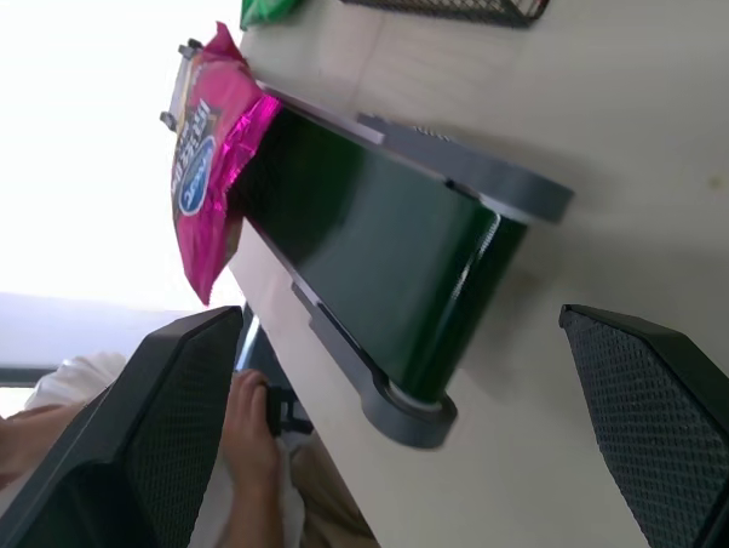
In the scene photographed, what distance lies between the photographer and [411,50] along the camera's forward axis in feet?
1.089

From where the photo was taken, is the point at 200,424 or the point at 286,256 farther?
the point at 286,256

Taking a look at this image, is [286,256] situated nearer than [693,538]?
No

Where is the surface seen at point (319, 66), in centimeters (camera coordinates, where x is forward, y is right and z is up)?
(44.7, -4.4, 19.9)

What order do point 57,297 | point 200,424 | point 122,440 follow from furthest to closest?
point 57,297 → point 200,424 → point 122,440

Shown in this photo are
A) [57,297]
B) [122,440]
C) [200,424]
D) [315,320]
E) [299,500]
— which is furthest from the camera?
[57,297]

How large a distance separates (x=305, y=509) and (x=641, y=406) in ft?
2.515

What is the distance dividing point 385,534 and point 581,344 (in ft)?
0.736

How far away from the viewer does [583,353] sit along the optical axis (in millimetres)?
97

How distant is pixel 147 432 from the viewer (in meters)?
0.061

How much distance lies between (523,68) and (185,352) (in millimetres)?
239

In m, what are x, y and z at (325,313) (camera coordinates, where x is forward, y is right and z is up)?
(0.219, -0.019, -0.018)

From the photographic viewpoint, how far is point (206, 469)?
0.080m

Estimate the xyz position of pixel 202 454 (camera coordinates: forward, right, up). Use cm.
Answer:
(7.8, -2.7, -3.0)

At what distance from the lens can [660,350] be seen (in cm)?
7.4

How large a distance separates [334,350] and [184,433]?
0.449 feet

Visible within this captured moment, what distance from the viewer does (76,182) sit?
0.915m

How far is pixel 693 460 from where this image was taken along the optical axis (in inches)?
2.55

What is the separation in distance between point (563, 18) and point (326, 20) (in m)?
0.285

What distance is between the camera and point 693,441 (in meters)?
0.065

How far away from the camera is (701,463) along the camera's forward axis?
63 mm

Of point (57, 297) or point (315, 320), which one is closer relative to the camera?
point (315, 320)
